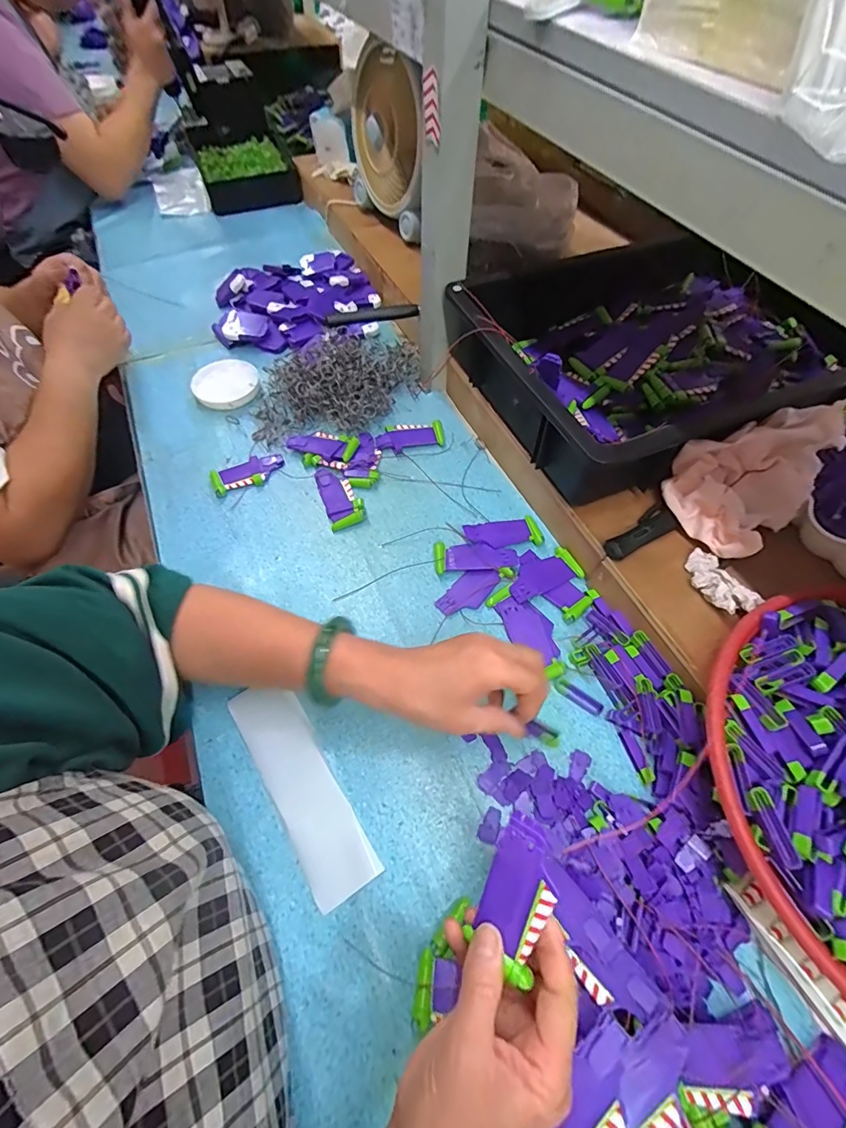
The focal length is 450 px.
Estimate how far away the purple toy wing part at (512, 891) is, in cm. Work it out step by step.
Opposite edges: (547, 839), (505, 980)
True span ≈ 8.3 cm
Span in the image = √((547 - 505)² + (980 - 839)²) = 147 px
Depth = focal length · true span / span in the image = 450 · 8.3 / 147 = 25.4 cm
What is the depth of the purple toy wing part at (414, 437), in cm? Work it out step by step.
Opposite edges: (375, 443), (443, 432)
True span ≈ 9.1 cm
Span in the image = √((443 - 375)² + (443 - 432)²) = 69 px
Depth = focal length · true span / span in the image = 450 · 9.1 / 69 = 59.3 cm
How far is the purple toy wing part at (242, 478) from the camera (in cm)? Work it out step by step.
Opposite edges: (211, 486), (284, 462)
True span ≈ 9.6 cm
Span in the image = √((284 - 211)² + (486 - 462)²) = 77 px
Depth = focal length · true span / span in the image = 450 · 9.6 / 77 = 56.1 cm
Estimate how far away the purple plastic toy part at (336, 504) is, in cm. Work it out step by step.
Opposite edges: (324, 467), (346, 529)
True span ≈ 8.0 cm
Span in the image = √((346 - 324)² + (529 - 467)²) = 66 px
Depth = focal length · true span / span in the image = 450 · 8.0 / 66 = 54.5 cm
